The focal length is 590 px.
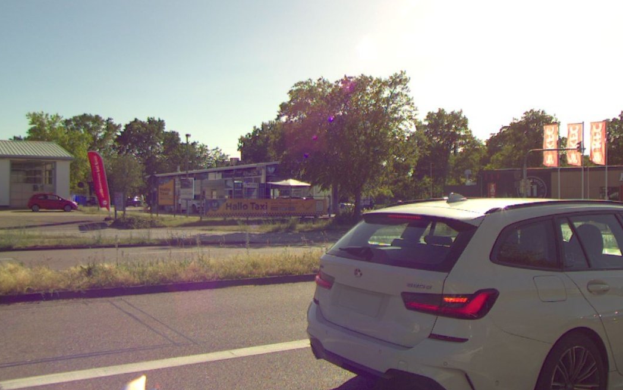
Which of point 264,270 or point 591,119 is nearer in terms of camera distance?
point 264,270

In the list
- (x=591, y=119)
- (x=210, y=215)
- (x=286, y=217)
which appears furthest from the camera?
(x=591, y=119)

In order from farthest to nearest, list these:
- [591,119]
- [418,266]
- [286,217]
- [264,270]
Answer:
1. [591,119]
2. [286,217]
3. [264,270]
4. [418,266]

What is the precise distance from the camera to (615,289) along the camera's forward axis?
159 inches

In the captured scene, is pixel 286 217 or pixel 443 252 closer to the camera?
pixel 443 252

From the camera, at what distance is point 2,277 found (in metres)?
7.81

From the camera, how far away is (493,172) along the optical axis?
79.1m

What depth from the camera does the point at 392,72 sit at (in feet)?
109

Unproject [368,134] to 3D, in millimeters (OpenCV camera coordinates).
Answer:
(3080, -3142, 31802)

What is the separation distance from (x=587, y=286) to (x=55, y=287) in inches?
262

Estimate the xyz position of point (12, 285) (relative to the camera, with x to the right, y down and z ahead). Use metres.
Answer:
(-4.09, 1.18, 7.78)

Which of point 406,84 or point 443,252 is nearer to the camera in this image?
point 443,252

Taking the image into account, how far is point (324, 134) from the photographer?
1201 inches

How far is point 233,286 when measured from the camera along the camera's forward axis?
888 centimetres

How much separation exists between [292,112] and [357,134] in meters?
4.26

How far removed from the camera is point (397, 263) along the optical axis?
3.62m

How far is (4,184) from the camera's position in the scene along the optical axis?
50832mm

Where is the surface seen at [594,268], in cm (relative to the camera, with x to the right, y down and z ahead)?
(187, 47, 400)

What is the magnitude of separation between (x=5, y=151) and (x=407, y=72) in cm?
3690

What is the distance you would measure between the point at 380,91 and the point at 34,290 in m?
28.6

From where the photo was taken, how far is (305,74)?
31109 millimetres

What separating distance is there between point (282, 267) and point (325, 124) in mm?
23038

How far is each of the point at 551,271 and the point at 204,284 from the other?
19.9 feet
